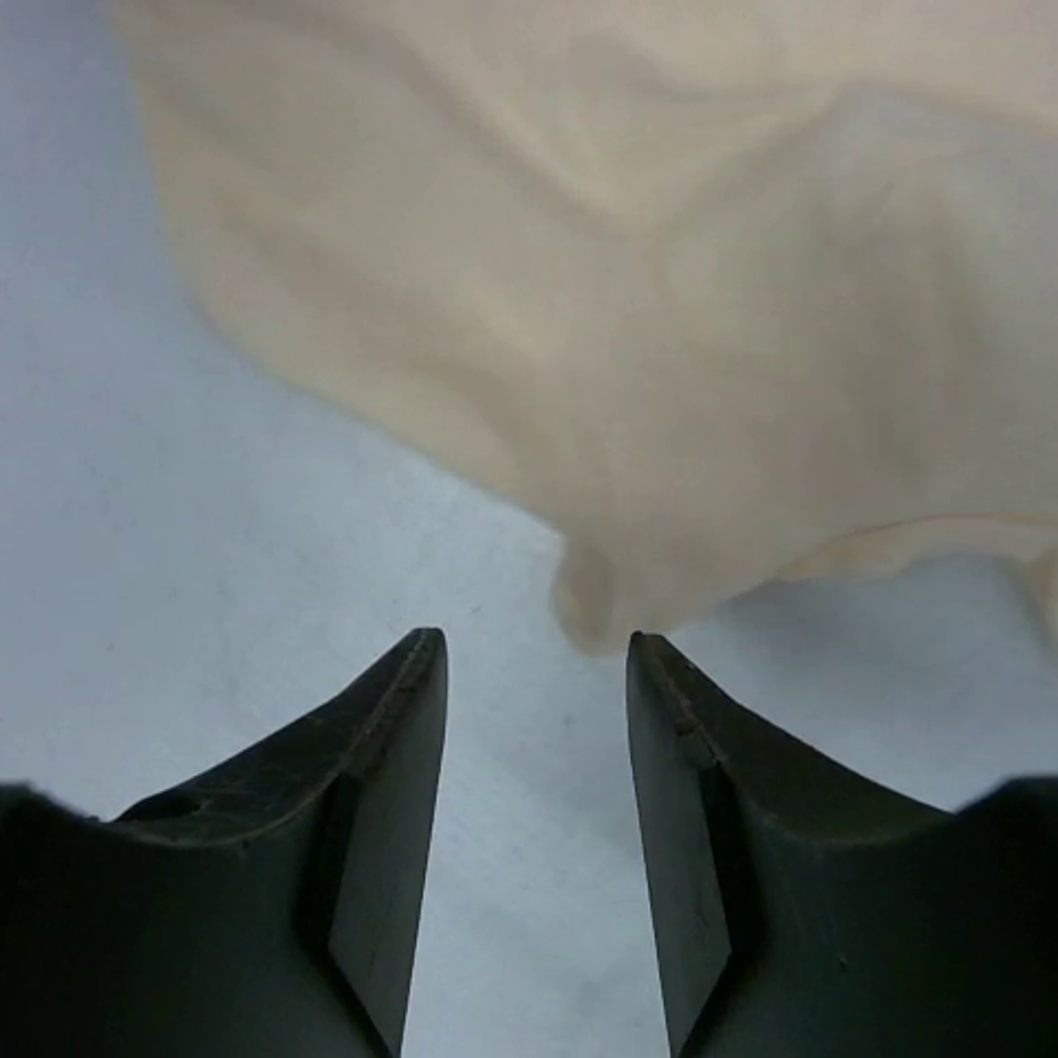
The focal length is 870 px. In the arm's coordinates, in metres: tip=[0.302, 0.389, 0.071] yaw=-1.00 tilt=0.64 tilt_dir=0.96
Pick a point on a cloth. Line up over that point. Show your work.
Cloth: at (765, 287)
Going straight down, the gripper lands at: (598, 532)
Gap right in the picture ≈ 0.035 m
Gap up in the picture ≈ 0.057 m
Picture right, in the arm's axes = (cos(yaw), sin(yaw)) = (cos(-1.00), sin(-1.00)) = (0.540, -0.841)
Picture up, in the arm's axes = (-sin(yaw), cos(yaw)) = (0.841, 0.540)
Move = gap right * picture right + gap up * picture up = 0.035 * (0.540, -0.841) + 0.057 * (0.841, 0.540) = (0.067, 0.001) m
Goal = tip + move = (0.302, 0.389) + (0.067, 0.001) = (0.369, 0.390) m
Length of the move = sqrt(0.067^2 + 0.001^2) = 0.067 m
Lined up before the move (within 0.02 m)? 0.067 >= 0.02, so no
